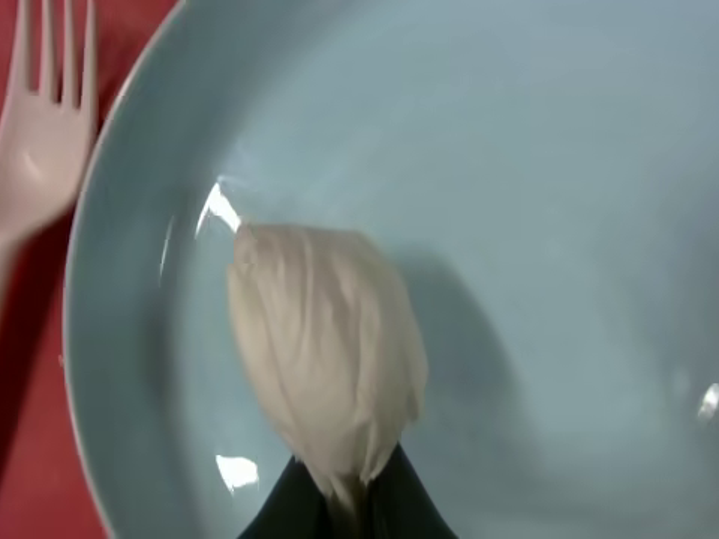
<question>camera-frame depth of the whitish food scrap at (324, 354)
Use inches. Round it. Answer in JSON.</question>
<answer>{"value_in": 3}</answer>
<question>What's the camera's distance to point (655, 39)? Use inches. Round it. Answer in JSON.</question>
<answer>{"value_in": 4}</answer>
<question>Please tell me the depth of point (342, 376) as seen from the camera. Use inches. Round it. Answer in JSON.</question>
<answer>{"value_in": 3}</answer>
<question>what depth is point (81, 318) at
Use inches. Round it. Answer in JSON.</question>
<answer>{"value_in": 4}</answer>
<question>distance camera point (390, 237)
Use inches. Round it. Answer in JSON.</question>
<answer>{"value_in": 4}</answer>
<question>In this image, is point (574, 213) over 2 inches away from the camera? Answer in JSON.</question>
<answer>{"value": true}</answer>
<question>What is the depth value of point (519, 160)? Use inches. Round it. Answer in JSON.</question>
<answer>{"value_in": 4}</answer>
